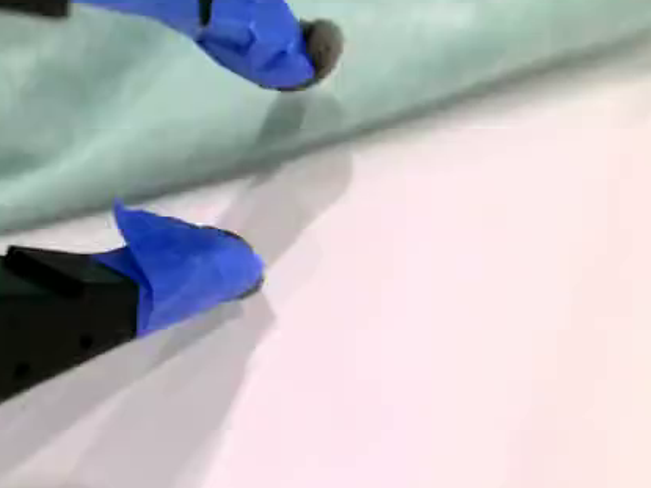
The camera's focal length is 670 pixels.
Operator: How far away does the spot at <496, 371> sit from the point where this was shot?
Robot: Approx. 13.6 cm.
Operator: What is the distance between the camera and the spot at <480, 309>?
Robot: Approx. 14.3 cm.
Operator: distance the spot at <424, 314> and the spot at <600, 157>
Robot: Approx. 5.7 cm.
